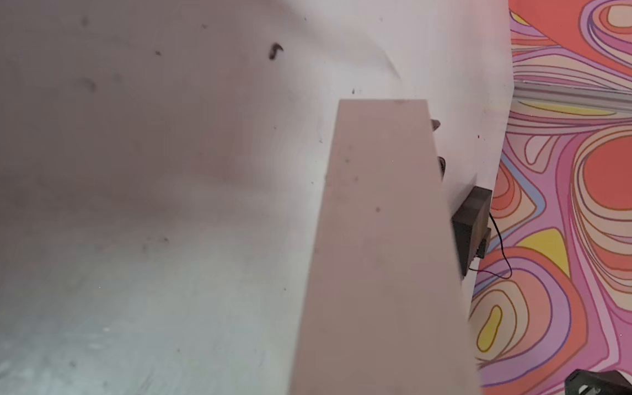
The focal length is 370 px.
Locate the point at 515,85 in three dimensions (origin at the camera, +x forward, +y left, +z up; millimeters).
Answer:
(807, -488, 252)

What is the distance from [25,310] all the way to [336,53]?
0.431ft

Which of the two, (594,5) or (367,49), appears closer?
(367,49)

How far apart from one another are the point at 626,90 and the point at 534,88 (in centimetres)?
18.8

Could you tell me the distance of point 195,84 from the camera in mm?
114

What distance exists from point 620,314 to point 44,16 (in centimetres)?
91.5

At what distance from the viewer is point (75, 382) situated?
11.1cm

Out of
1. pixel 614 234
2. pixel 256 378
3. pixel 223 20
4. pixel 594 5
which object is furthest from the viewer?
pixel 614 234

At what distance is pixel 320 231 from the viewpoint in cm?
8.1

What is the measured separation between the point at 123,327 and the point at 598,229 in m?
0.878

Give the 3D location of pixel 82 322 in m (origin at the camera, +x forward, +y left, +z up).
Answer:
(0.107, 0.056, -0.027)

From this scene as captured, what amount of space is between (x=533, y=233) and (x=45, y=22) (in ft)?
2.895

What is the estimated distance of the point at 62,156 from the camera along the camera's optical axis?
9.3 centimetres

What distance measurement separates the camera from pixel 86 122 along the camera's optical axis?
95 mm

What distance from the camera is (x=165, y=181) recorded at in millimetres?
115

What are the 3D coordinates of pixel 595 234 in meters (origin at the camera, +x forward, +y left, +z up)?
(0.708, -0.592, -0.076)

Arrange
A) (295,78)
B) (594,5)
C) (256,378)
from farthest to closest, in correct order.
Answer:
(594,5), (256,378), (295,78)

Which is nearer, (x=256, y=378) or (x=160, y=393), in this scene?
(x=160, y=393)

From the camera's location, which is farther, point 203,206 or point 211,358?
point 211,358

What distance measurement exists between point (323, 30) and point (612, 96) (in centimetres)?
87.0

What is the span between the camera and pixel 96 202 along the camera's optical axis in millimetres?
102

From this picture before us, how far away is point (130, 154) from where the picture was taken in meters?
0.105

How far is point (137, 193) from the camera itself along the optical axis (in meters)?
0.109
